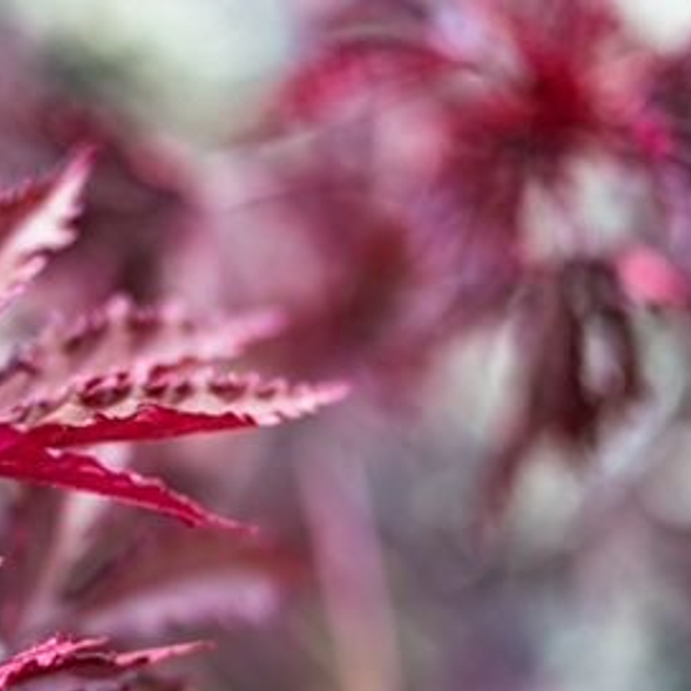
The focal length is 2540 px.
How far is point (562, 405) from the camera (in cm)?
47.4
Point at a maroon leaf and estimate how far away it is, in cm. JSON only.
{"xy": [49, 468], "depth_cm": 33.7}
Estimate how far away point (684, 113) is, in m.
0.475
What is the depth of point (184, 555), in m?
0.448
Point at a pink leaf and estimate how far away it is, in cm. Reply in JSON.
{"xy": [163, 405], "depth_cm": 35.0}
